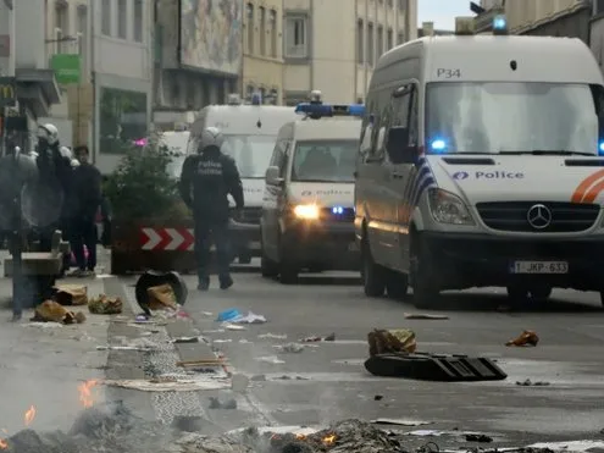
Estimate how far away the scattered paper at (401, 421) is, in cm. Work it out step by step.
Edges: (372, 421), (429, 424)
Real size ≈ 27.4 cm
Size in the image = sqrt((429 - 372)^2 + (424 - 421)^2) = 57 px
Focal length ≈ 2020 px
Depth = focal length * real size / size in the image = 2020 * 27.4 / 57 = 971.0 cm
